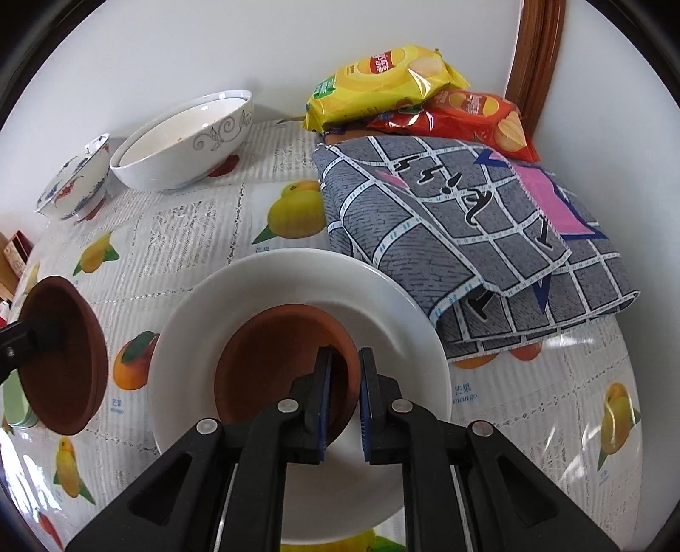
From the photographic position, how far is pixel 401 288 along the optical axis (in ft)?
0.35

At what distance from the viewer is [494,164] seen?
0.18m

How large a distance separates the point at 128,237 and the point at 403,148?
0.940 feet

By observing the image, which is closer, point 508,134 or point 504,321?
point 504,321

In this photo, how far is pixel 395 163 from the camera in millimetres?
186

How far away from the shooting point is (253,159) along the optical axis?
26.4 cm

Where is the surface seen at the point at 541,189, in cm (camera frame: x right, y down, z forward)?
(17.9, -9.2, 17.8)

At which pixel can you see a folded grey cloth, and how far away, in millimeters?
[468, 221], 169 millimeters

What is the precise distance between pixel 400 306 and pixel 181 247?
0.20m

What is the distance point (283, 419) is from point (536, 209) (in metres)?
0.23

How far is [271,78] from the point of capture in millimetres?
282

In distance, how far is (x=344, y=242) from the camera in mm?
161

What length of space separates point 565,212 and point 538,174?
0.05 meters

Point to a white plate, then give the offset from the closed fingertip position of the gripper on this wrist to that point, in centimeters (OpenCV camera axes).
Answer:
(297,276), offset (-2.3, -4.3, -1.1)

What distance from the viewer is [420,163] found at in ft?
0.60

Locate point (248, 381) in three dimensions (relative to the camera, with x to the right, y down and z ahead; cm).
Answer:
(-5.0, 4.7, 12.2)

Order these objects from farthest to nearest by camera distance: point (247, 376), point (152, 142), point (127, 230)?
point (152, 142)
point (127, 230)
point (247, 376)

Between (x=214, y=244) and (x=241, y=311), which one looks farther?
(x=214, y=244)

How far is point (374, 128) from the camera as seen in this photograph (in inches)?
10.42
